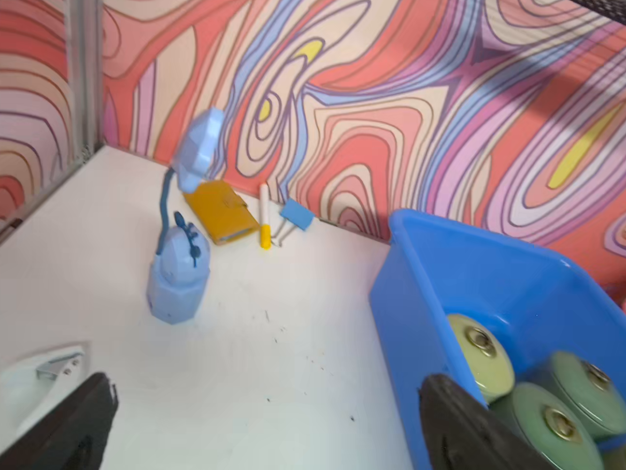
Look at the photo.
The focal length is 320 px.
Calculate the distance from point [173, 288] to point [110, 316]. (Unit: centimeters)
7.9 centimeters
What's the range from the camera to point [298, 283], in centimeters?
45.8 centimeters
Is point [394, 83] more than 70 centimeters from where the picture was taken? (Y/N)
N
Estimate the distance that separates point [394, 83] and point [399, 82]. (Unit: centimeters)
0.6 centimeters
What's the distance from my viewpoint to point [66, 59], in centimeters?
39.4 centimeters
